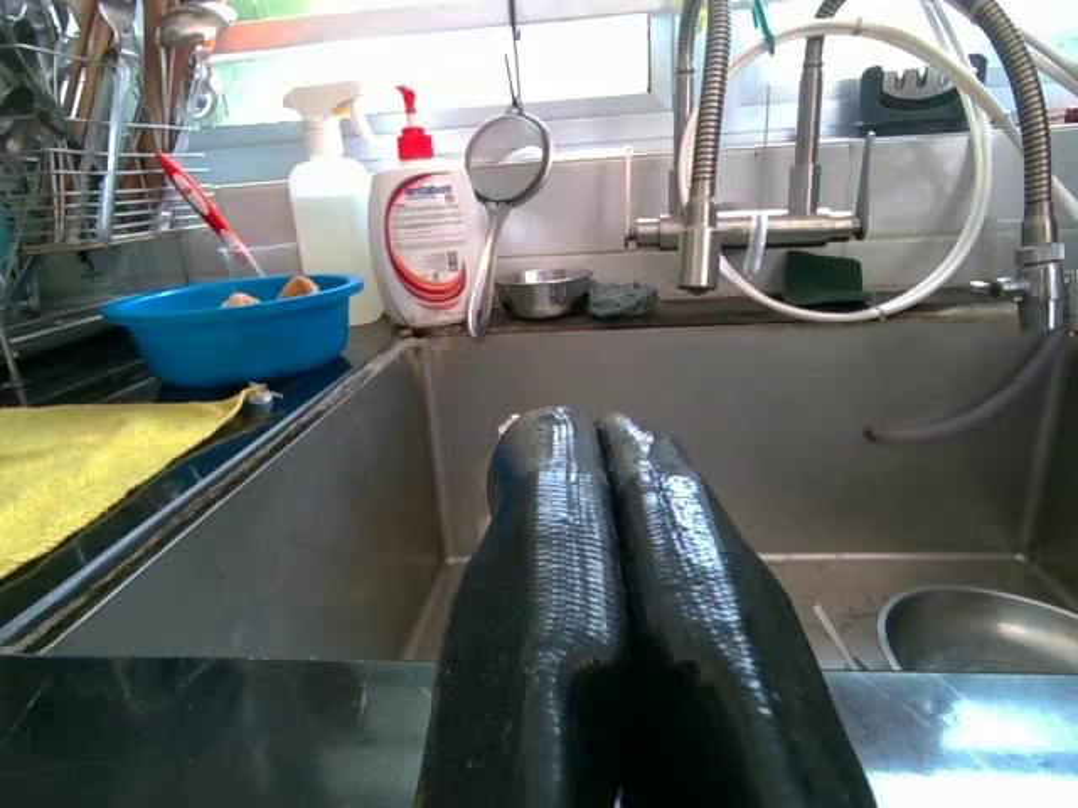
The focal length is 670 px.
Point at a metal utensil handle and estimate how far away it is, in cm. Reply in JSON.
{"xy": [480, 298], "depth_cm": 56.9}
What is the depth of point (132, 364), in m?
0.509
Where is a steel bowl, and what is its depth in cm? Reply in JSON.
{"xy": [533, 293], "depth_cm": 56.3}
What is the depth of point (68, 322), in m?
0.513
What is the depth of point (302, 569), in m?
0.359
